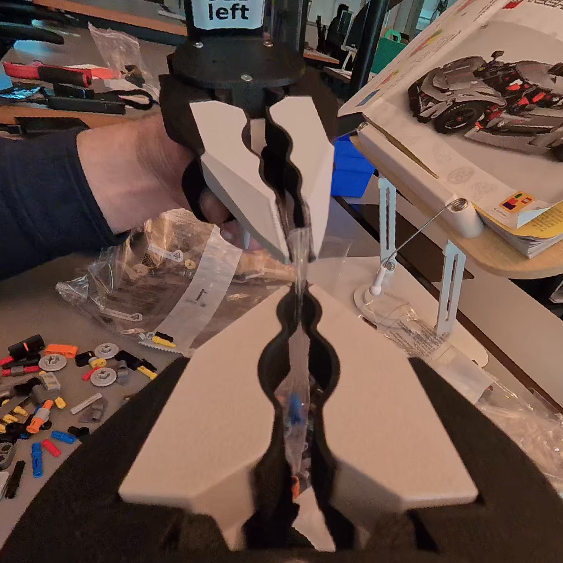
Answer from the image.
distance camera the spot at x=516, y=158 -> The depth of the spot at x=516, y=158 is 27.7cm.
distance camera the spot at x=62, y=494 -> The depth of the spot at x=62, y=494 is 6.2cm.
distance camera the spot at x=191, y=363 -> The depth of the spot at x=191, y=363 is 9.2cm.
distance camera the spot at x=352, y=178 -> The depth of the spot at x=352, y=178 is 72.3cm.
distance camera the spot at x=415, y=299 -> The depth of the spot at x=415, y=299 is 48.3cm.
